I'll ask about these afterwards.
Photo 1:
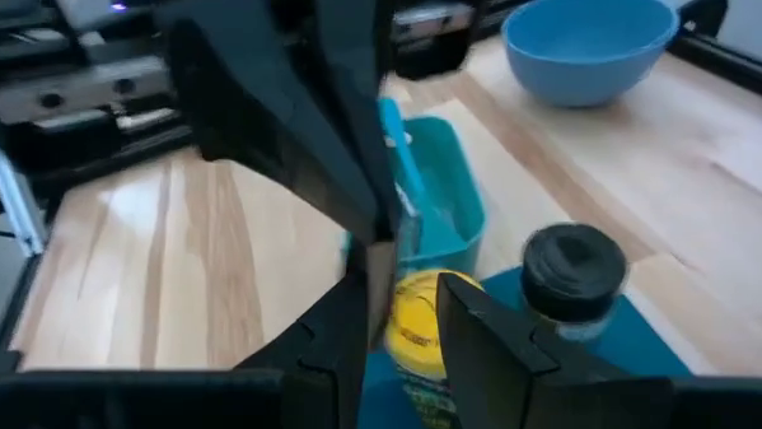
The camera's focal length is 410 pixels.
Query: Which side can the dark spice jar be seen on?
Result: Right.
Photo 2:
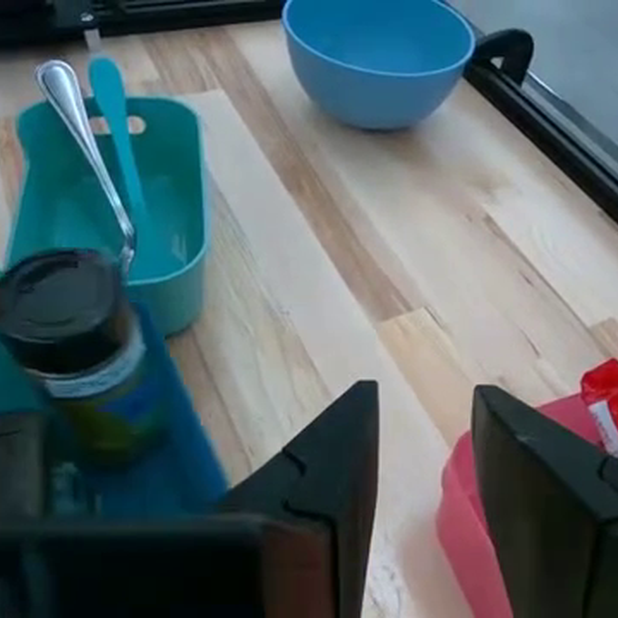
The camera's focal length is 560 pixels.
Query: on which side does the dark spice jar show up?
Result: Left.
